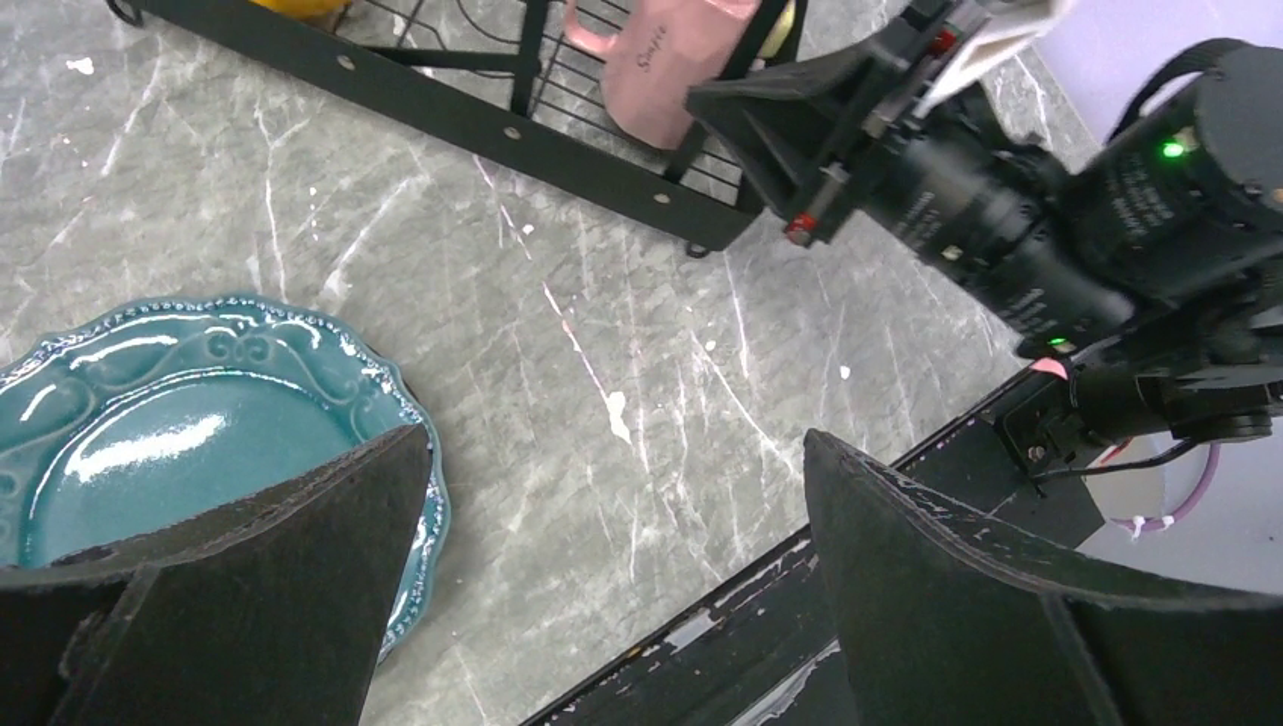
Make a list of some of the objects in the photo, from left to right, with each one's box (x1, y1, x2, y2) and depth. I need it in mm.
- teal oval plate: [0, 295, 449, 659], 298 mm
- black dish rack: [107, 0, 788, 257], 444 mm
- pink mug: [564, 0, 760, 150], 374 mm

